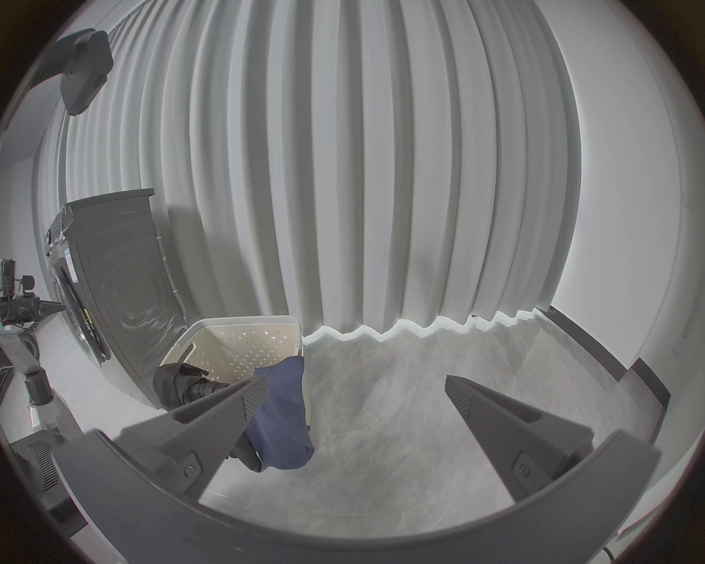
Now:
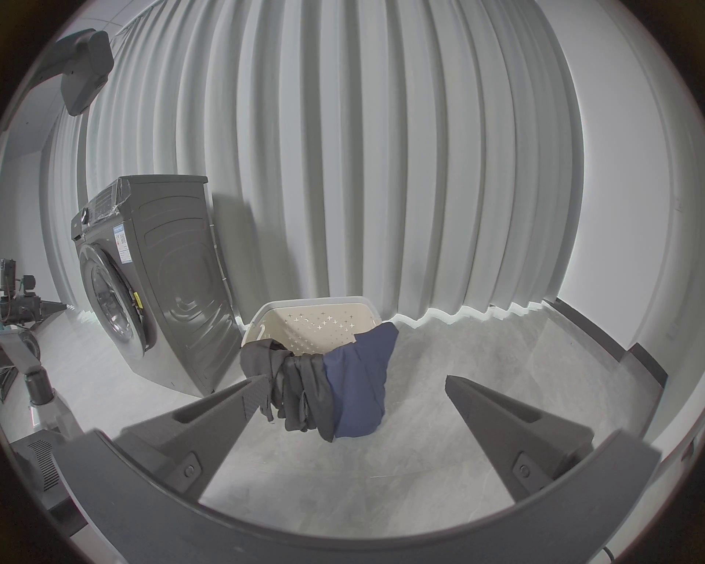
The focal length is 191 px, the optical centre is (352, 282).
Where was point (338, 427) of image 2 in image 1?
[263, 457]
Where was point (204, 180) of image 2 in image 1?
[150, 193]
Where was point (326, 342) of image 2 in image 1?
[266, 360]
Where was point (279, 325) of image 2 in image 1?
[214, 343]
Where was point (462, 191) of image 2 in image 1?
[431, 185]
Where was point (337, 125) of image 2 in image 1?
[278, 120]
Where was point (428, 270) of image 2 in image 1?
[392, 279]
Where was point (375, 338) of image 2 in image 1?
[274, 375]
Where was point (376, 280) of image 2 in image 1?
[332, 291]
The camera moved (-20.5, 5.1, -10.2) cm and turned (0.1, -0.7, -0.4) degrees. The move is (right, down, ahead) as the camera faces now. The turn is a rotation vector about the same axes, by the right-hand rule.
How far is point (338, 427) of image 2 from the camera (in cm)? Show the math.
Match in image 1: (263, 457)
Lens distortion: too large to triangulate
Estimated depth ≈ 46.9 cm
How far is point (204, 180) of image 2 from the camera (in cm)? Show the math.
Match in image 1: (150, 193)
Lens distortion: too large to triangulate
Estimated depth ≈ 59.9 cm
